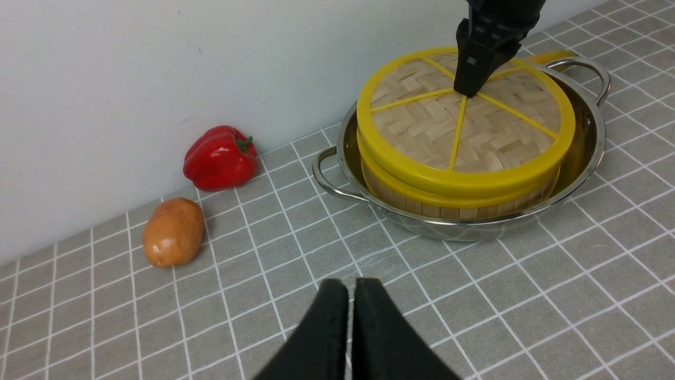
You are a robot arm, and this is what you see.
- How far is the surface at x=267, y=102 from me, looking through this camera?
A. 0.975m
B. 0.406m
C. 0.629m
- C. 0.629m
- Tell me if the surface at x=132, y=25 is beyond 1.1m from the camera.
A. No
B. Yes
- A. No
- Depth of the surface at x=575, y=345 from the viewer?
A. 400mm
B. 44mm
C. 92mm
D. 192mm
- A. 400mm
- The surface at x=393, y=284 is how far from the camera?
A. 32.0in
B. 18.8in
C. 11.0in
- B. 18.8in
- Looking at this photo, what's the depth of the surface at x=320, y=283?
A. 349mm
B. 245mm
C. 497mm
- C. 497mm
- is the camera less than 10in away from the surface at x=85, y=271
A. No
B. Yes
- A. No
